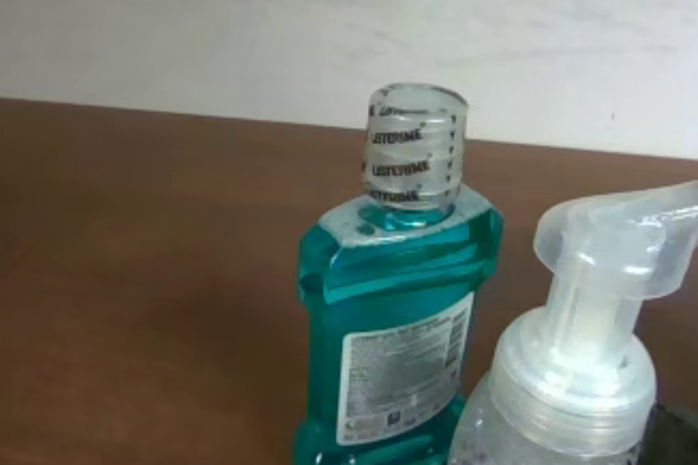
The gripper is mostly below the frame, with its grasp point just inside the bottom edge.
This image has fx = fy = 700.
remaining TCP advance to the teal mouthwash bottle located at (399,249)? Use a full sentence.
In the gripper's forward direction, the gap from the tips to the teal mouthwash bottle located at (399,249) measures 12.5 centimeters.
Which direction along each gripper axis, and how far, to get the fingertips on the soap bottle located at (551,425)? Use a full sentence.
The gripper should go 6.1 centimeters to the right, 5.5 centimeters down and 6.0 centimeters forward.
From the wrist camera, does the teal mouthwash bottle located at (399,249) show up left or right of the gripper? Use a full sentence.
The teal mouthwash bottle located at (399,249) is positioned to the gripper's right.
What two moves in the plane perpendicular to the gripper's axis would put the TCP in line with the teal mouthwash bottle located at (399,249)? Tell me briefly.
You'd move 3.0 centimeters to the right and 4.2 centimeters down.
